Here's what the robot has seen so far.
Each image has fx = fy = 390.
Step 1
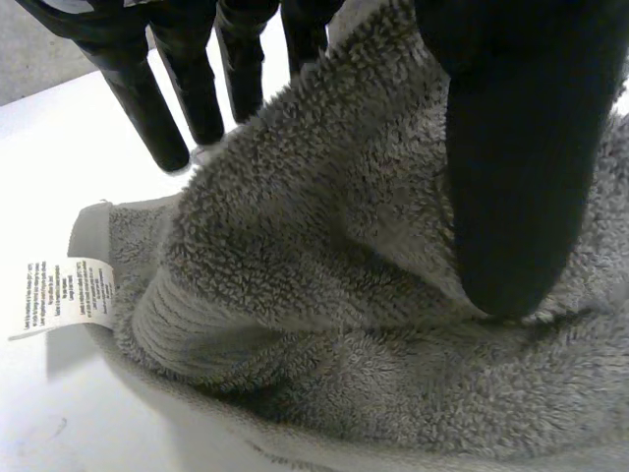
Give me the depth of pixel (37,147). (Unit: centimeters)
39.7 centimetres
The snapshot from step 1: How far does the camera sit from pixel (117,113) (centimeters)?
42.8 centimetres
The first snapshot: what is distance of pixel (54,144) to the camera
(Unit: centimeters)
39.6 centimetres
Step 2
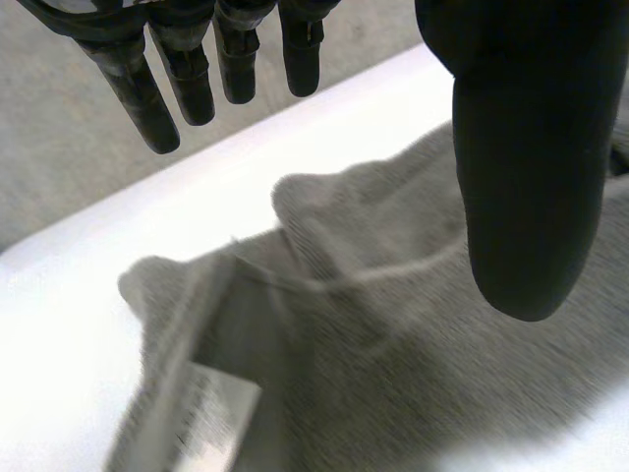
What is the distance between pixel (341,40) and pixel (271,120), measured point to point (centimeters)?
21.0 centimetres
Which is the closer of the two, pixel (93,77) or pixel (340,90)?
pixel (93,77)
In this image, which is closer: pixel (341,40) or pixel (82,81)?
pixel (82,81)
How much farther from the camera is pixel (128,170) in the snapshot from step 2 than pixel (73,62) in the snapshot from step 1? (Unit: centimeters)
14.2 centimetres
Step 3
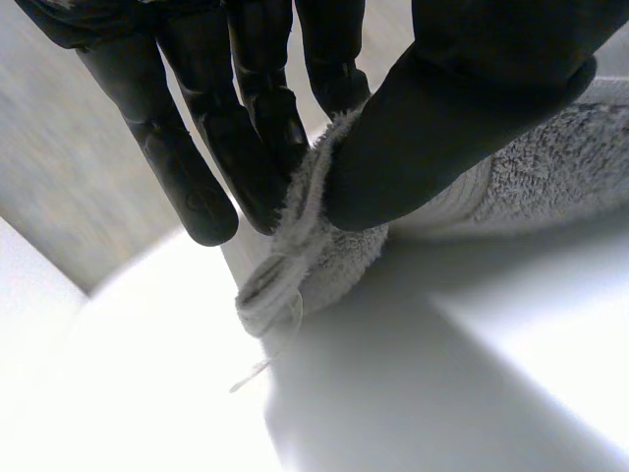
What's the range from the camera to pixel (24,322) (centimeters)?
45.7 centimetres
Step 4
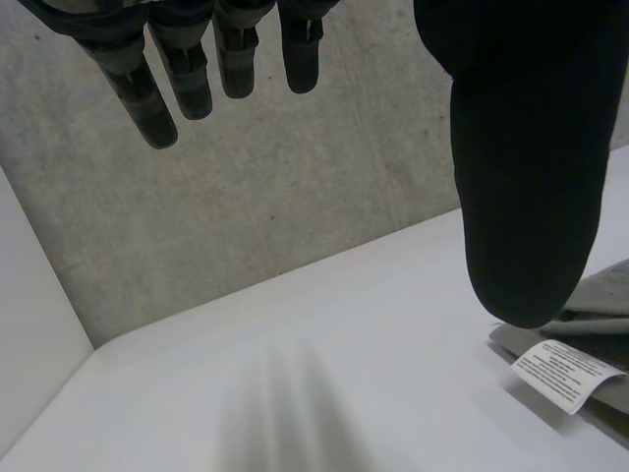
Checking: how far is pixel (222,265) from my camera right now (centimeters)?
66.2 centimetres
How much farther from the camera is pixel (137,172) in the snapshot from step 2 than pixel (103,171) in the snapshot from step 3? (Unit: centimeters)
11.6 centimetres
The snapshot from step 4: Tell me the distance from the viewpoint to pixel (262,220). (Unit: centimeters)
66.2 centimetres
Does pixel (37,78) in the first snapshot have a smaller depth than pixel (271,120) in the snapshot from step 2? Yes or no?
yes
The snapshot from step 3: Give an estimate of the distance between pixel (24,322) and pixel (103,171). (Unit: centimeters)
24.0 centimetres
